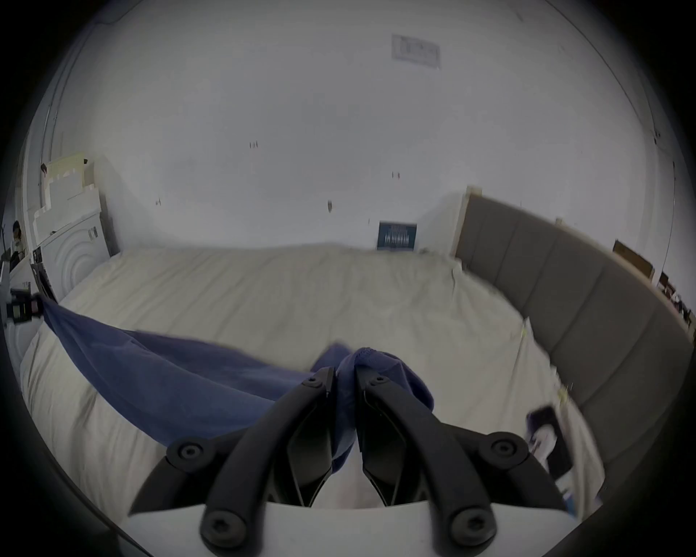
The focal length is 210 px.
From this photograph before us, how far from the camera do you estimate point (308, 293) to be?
1.703 ft

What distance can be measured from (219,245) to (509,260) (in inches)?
48.19

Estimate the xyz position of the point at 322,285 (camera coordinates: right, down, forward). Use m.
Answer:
(-0.069, 0.017, 0.556)

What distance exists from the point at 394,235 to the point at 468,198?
375 millimetres

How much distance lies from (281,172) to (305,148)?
0.143 m

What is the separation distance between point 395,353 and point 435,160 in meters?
0.802

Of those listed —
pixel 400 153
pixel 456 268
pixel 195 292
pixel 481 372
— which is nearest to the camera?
pixel 481 372

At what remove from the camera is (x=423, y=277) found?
59.3 centimetres

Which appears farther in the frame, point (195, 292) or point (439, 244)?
point (439, 244)

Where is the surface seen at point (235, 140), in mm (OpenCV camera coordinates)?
(-488, -601, 674)

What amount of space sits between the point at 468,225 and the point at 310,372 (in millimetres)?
785

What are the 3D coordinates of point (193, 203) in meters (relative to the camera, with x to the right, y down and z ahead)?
(-0.779, -0.378, 0.797)

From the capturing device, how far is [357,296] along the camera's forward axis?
0.512 meters

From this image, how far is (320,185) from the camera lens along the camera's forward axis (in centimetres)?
80.3

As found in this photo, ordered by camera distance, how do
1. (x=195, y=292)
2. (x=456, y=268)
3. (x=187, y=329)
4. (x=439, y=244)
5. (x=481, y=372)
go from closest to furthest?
(x=481, y=372) → (x=187, y=329) → (x=195, y=292) → (x=456, y=268) → (x=439, y=244)

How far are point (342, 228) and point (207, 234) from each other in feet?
2.280

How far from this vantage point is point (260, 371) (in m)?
0.300

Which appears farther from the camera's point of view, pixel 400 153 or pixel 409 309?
pixel 400 153

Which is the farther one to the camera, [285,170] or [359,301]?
[285,170]

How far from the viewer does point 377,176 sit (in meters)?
0.786

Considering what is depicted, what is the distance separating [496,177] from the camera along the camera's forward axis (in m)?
0.751

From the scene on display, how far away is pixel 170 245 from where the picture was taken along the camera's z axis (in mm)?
897

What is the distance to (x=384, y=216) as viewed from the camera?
873mm
